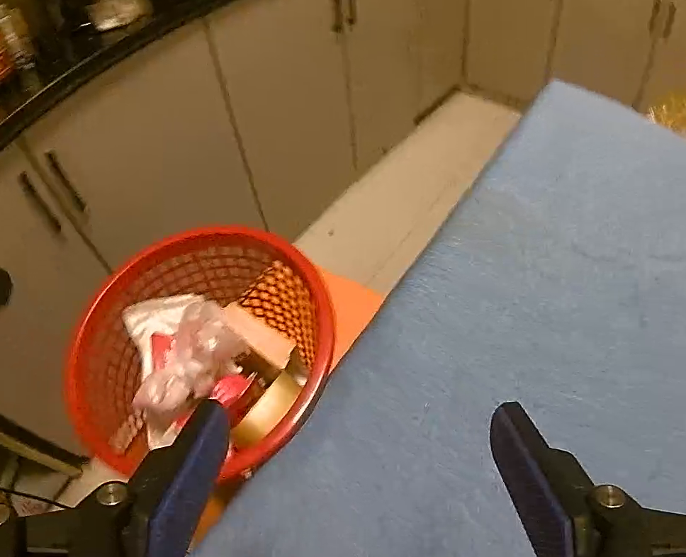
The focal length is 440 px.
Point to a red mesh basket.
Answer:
[198, 237]

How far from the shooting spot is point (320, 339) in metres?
0.271

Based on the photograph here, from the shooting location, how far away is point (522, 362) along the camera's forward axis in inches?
10.18

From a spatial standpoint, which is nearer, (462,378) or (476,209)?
(462,378)

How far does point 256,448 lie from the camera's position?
0.759 feet

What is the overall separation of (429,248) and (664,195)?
257 millimetres

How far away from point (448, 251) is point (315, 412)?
152mm

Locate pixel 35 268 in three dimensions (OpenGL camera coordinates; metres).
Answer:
(-0.540, 0.021, -0.626)

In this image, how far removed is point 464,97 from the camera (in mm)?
1703

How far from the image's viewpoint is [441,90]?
159.0cm

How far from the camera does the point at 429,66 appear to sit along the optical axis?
1.421 metres

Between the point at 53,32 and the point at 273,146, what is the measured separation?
0.592 m

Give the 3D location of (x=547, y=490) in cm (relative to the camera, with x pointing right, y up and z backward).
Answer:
(4.2, -4.3, -7.5)

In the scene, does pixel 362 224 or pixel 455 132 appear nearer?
pixel 362 224

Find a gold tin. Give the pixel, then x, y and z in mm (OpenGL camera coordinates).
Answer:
[267, 405], at (-52, -86, -284)

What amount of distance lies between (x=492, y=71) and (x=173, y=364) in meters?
1.725

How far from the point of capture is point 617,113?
16.42 inches

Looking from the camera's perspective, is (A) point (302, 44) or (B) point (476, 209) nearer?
(B) point (476, 209)

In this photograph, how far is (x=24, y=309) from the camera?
633mm
